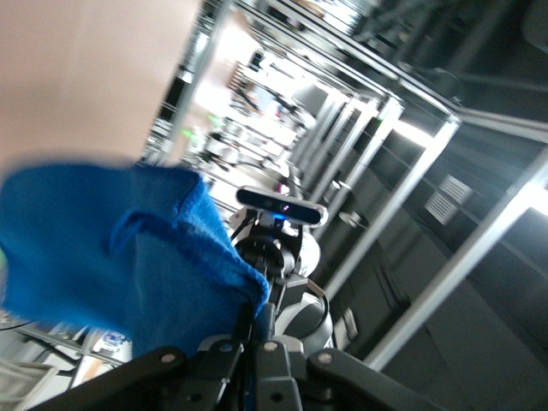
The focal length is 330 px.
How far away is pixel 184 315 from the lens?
0.527ft

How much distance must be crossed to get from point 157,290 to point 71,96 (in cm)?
74.8

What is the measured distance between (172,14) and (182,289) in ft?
3.82

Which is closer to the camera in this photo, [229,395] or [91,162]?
[229,395]

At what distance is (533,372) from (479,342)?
420 mm

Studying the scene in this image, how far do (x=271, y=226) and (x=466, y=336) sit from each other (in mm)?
2623

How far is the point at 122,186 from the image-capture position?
7.59 inches

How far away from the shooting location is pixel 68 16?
0.60 m

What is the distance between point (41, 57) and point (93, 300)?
596mm

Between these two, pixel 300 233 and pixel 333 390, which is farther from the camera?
pixel 300 233

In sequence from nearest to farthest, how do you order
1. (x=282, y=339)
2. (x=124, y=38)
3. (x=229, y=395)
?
(x=229, y=395)
(x=282, y=339)
(x=124, y=38)

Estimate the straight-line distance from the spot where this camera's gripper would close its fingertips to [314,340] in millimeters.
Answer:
441

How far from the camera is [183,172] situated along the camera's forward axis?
18.5 cm

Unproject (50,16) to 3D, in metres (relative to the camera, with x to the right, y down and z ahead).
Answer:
(-0.386, -0.329, 0.562)

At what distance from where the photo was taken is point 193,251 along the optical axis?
0.16 meters

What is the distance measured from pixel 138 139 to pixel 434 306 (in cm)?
124.6

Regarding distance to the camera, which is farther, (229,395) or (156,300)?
(156,300)

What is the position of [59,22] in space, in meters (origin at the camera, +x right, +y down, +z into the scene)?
(-0.390, -0.335, 0.592)

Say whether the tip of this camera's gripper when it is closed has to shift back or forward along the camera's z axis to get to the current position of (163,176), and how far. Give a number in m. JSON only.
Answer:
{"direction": "forward", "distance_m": 0.020}

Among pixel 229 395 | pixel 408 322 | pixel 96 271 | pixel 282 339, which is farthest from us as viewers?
pixel 408 322

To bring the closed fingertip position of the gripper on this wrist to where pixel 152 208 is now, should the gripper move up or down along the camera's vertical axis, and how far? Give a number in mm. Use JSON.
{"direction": "up", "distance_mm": 63}

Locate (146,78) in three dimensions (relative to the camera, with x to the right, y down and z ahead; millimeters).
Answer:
(-437, -441, 1111)

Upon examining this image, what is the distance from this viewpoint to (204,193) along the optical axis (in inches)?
7.13

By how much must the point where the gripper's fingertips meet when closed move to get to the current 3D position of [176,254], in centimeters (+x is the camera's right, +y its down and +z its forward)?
(-3.8, -4.0, -0.3)

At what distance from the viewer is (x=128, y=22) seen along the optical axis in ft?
2.69

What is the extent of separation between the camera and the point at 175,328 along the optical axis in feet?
0.53

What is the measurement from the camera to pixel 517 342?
6.856 ft
